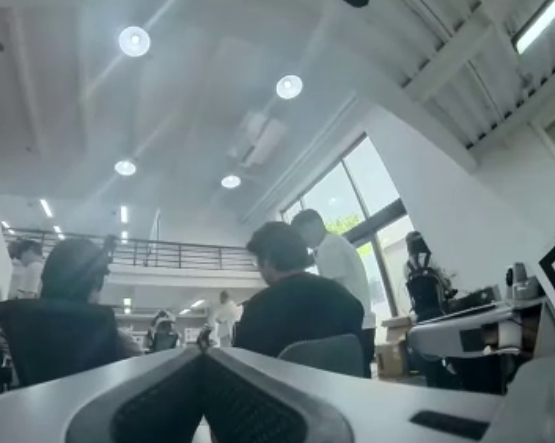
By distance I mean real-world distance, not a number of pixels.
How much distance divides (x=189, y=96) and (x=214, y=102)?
1.773 ft

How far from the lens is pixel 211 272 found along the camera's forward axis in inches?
232.51

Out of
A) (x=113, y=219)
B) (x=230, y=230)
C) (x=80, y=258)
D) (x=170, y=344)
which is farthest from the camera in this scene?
(x=230, y=230)

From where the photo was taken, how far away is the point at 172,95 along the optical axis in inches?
163.51

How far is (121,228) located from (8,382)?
4.89 meters

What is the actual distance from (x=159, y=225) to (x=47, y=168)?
10.850 feet

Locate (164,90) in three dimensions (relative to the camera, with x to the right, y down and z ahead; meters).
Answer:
(-2.111, -2.700, 4.024)

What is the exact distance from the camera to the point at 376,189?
4747mm

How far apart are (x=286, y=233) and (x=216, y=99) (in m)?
4.54

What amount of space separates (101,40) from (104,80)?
832 millimetres

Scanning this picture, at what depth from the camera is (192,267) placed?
18.931 feet

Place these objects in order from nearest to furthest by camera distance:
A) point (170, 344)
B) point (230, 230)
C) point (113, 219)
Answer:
1. point (170, 344)
2. point (113, 219)
3. point (230, 230)

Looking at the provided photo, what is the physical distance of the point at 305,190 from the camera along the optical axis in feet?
20.82

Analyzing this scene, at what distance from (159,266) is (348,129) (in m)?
5.41

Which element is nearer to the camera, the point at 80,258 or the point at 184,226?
the point at 80,258

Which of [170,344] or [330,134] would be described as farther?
[330,134]

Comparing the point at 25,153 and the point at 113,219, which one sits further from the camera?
the point at 113,219

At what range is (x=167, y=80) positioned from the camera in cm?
388.1

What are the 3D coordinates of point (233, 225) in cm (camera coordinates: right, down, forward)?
(-133.1, 11.8, 718.7)

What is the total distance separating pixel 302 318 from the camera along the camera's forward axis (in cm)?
75.4

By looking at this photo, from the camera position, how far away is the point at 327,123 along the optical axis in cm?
513.6

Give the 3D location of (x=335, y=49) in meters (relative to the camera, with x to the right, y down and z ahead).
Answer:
(0.460, -1.169, 1.488)

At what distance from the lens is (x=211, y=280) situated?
5799 millimetres
